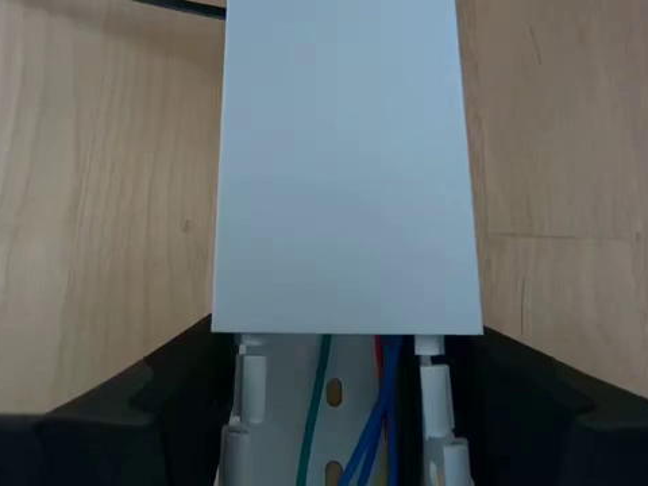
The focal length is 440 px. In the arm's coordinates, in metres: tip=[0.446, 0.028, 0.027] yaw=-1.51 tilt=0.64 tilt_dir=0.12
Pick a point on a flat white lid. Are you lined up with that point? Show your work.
Flat white lid: pixel (334, 161)
Where the gripper would land, going straight down: (338, 323)
Gap right in the image ≈ -0.001 m
Gap up in the image ≈ 0.027 m
Image right, in the arm's axes = (cos(yaw), sin(yaw)) = (cos(-1.51), sin(-1.51)) = (0.061, -0.998)
Image up, in the arm's axes = (-sin(yaw), cos(yaw)) = (0.998, 0.061)
Move = gap right · image right + gap up · image up = -0.001 · (0.061, -0.998) + 0.027 · (0.998, 0.061) = (0.027, 0.003) m
New position = tip + move = (0.446, 0.028) + (0.027, 0.003) = (0.473, 0.031) m
Length of the move = √(0.027² + 0.003²) = 0.027 m
Lined up (within 0.02 m)? 0.027 ≥ 0.02, so no
